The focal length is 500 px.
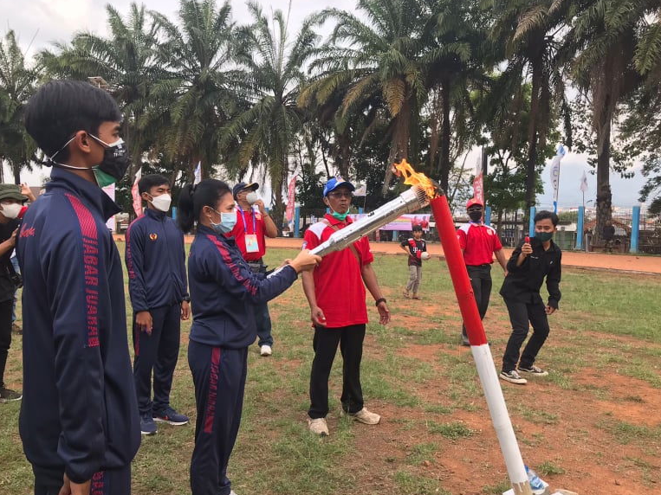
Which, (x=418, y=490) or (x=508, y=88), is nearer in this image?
(x=418, y=490)

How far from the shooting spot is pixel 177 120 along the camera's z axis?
27.7 metres

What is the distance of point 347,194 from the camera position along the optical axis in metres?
3.99

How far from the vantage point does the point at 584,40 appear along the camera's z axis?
779 inches

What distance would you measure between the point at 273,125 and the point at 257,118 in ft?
3.34

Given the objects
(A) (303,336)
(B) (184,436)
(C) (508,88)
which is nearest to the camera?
(B) (184,436)

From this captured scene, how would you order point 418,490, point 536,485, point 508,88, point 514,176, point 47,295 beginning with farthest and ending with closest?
point 514,176 → point 508,88 → point 418,490 → point 536,485 → point 47,295

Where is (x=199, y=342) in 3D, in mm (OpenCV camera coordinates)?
(-706, 511, 2669)

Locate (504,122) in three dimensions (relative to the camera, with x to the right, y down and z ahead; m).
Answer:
(8.48, -6.10, 24.21)

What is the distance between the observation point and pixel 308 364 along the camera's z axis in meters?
5.71

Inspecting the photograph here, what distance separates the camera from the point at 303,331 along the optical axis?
7.31 metres

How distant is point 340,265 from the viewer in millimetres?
3938

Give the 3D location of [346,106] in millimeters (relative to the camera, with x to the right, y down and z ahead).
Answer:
(806, -6965, 24396)

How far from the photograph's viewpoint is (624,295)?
35.4 ft

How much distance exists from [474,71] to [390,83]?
4541 millimetres

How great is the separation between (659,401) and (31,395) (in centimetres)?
525

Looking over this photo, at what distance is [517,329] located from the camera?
5321mm

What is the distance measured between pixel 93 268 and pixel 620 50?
21369mm

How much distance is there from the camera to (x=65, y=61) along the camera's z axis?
28654mm

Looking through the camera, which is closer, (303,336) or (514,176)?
(303,336)

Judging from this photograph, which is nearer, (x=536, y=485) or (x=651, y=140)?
(x=536, y=485)

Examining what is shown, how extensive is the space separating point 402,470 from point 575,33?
19.2m

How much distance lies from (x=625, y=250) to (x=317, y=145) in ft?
62.1
